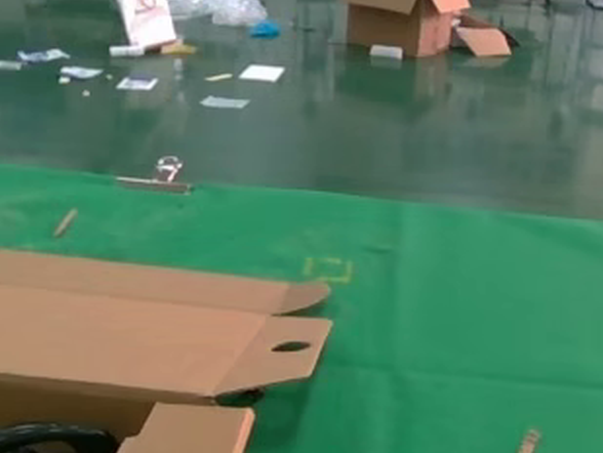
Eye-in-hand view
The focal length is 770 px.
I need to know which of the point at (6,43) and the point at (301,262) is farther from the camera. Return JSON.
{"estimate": "point at (6,43)"}
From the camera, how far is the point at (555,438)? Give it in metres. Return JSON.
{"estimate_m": 0.45}
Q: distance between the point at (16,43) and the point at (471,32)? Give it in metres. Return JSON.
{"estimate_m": 2.44}
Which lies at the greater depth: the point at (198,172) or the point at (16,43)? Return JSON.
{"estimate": "point at (16,43)"}
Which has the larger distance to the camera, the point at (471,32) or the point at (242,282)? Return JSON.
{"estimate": "point at (471,32)"}
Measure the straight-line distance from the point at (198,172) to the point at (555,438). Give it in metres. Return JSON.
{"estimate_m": 2.36}
